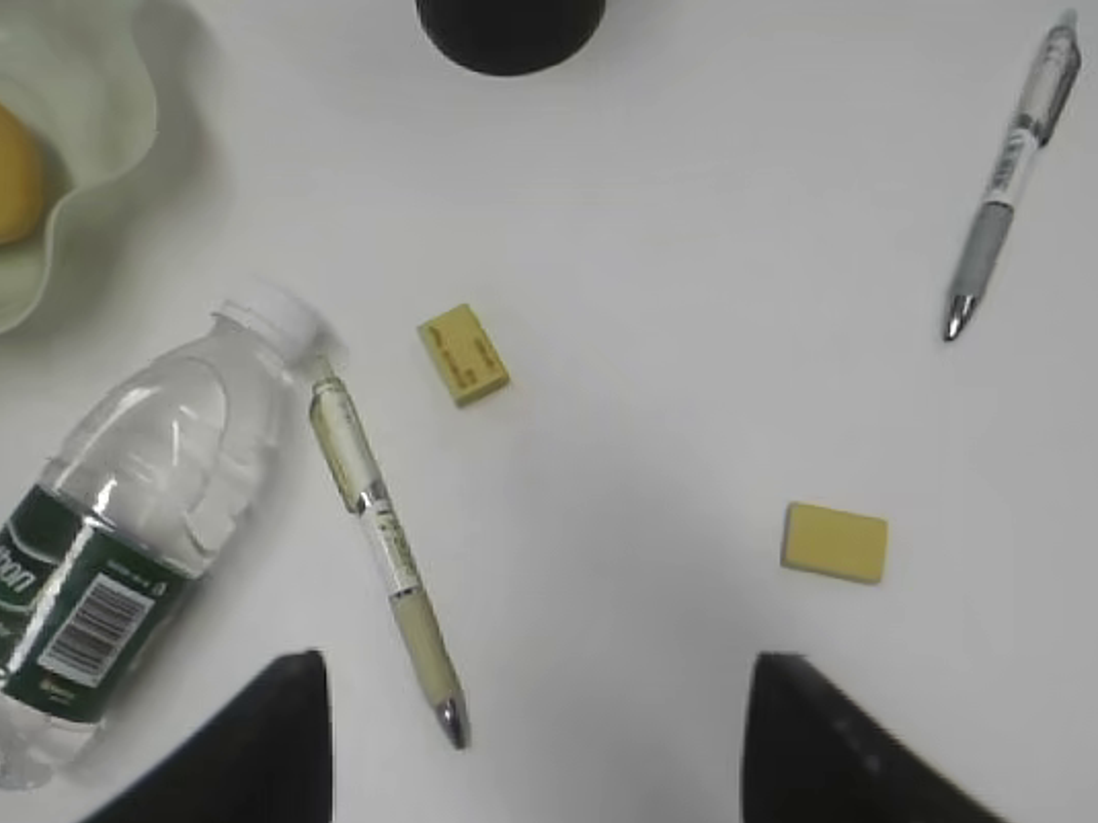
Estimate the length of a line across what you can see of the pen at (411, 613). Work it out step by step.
Physical size ≈ 14.4 cm
Opposite edges: (314, 369), (465, 747)
Apparent size = √((465 - 314)² + (747 - 369)²) = 407 px
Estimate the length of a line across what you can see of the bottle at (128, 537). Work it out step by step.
Physical size ≈ 5.7 cm
Opposite edges: (42, 474), (192, 584)
Apparent size = √((192 - 42)² + (584 - 474)²) = 186 px
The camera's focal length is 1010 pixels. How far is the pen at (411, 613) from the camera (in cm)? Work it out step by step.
Distance = focal length · physical size / apparent size = 1010 · 14.4 / 407 = 35.7 cm
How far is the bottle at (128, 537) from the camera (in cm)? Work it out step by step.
Distance = focal length · physical size / apparent size = 1010 · 5.7 / 186 = 31.0 cm
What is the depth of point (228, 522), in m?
0.341
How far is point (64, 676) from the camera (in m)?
0.301
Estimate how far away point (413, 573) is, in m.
0.346
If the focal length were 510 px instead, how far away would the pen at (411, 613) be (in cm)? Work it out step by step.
Distance = focal length · physical size / apparent size = 510 · 14.4 / 407 = 18.0 cm
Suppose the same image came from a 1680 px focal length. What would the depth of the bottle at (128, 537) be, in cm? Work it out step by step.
Distance = focal length · physical size / apparent size = 1680 · 5.7 / 186 = 51.5 cm
